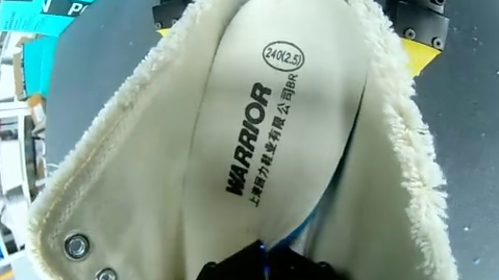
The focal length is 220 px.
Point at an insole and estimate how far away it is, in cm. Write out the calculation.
Position in the image: (281, 99)
Opposite edges: (198, 114), (340, 157)
Size in the image = √((340 - 198)² + (157 - 114)²) = 148 px
True size ≈ 6.1 cm
Depth = focal length × true size / size in the image = 220 × 6.1 / 148 = 9.1 cm
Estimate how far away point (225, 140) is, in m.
0.091
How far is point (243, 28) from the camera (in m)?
0.078
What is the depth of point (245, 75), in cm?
8.3
